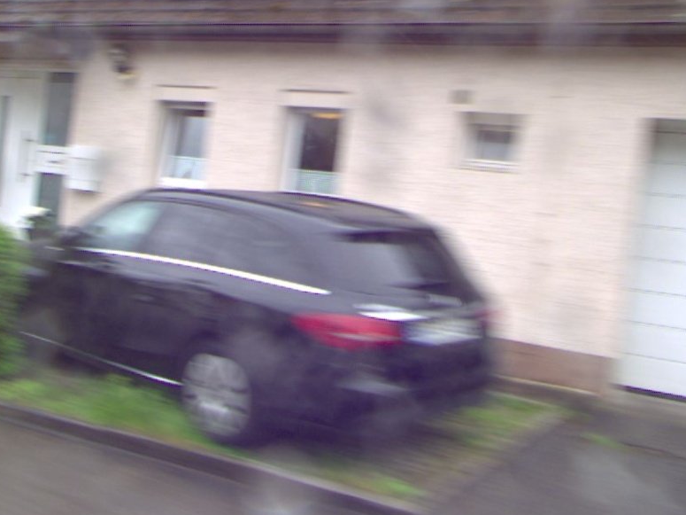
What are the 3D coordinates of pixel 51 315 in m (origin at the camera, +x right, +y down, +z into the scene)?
(-2.24, 0.43, 6.61)

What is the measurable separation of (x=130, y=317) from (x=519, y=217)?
3.51 meters

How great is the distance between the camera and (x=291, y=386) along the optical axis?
4.62m

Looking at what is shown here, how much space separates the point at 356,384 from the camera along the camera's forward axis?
4.54m

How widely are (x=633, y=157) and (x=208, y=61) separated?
434 centimetres

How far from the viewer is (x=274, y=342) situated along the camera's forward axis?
4.75 metres

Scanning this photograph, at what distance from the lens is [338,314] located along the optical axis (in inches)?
190

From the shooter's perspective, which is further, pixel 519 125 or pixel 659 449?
pixel 519 125

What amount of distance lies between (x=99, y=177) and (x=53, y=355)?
3.03 metres

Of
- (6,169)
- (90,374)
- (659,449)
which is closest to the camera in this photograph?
(659,449)

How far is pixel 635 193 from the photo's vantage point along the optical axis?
718 cm

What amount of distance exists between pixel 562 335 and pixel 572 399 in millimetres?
549

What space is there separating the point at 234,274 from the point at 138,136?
472 centimetres

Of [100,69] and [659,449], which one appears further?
[100,69]

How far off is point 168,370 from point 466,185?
3.39m

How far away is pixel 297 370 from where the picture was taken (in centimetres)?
465

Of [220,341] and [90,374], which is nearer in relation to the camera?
[220,341]

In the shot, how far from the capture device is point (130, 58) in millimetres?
9459

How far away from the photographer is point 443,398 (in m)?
5.02

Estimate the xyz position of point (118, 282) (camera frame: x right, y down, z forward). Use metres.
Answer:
(-1.50, 0.16, 5.74)

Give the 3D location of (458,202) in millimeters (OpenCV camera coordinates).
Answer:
(1010, -469, 7803)

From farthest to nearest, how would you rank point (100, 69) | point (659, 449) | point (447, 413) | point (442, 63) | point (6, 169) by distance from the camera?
point (6, 169)
point (100, 69)
point (442, 63)
point (659, 449)
point (447, 413)

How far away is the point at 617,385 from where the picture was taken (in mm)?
7339
